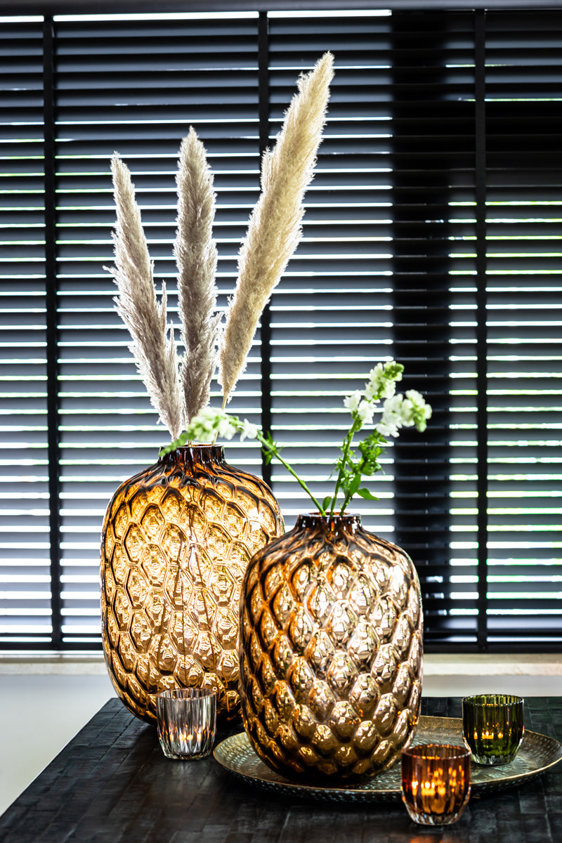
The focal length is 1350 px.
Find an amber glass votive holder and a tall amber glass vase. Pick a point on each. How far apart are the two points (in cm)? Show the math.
Amber glass votive holder: pixel (435, 782), depth ≈ 139.2 cm
Tall amber glass vase: pixel (180, 577), depth ≈ 165.1 cm
Difference in the image plane ≈ 33.8 cm
Depth difference = 165.1 − 139.2 = 25.9 cm
Straight-line distance = √(difference in the image plane² + depth difference²) = √(33.8² + 25.9²) = 42.6 cm
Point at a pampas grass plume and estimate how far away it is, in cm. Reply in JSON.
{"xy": [275, 216], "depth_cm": 168.2}
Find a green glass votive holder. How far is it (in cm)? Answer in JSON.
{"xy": [493, 726], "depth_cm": 155.7}
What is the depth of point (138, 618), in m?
1.656
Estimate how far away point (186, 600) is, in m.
1.650
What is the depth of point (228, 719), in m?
1.708
